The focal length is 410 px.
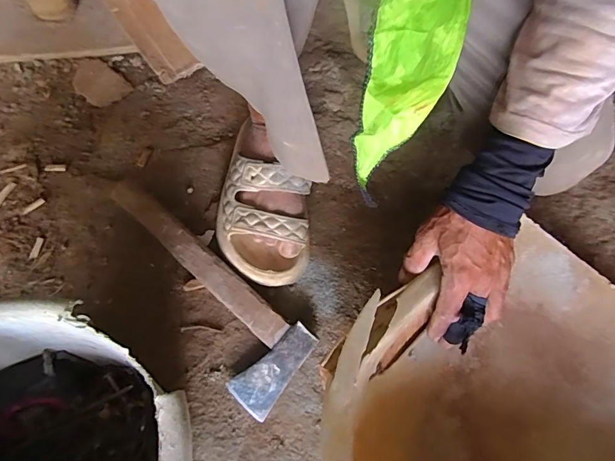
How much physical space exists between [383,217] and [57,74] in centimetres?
54.4

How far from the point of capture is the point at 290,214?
48.9 centimetres

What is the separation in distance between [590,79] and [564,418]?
0.344 m

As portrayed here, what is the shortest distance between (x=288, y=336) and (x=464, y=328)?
0.602ft

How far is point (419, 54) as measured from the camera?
0.600 feet

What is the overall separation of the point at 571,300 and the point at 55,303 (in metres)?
0.503

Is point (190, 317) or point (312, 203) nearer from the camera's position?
point (190, 317)

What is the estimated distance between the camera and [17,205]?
1.828 ft

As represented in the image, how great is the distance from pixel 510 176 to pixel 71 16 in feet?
2.301

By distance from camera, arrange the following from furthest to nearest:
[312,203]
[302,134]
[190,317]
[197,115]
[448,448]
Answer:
[197,115] > [312,203] > [190,317] > [448,448] > [302,134]

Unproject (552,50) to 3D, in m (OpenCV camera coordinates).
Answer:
(0.199, -0.147, 0.331)

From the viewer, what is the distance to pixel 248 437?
44.5cm

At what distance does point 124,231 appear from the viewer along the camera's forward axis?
0.532 meters

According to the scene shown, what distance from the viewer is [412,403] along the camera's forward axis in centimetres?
43.7

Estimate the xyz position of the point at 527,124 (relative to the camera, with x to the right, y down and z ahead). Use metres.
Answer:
(0.182, -0.088, 0.339)

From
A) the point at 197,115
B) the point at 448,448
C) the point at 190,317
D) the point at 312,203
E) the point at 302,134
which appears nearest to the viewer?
the point at 302,134

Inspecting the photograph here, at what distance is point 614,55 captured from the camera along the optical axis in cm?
31.8

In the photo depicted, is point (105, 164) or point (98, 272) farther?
point (105, 164)

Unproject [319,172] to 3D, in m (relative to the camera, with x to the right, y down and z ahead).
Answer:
(0.010, -0.050, 0.358)

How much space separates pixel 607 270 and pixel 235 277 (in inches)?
17.61

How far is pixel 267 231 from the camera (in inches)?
18.62

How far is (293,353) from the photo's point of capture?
0.454 meters

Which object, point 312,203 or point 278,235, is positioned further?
point 312,203
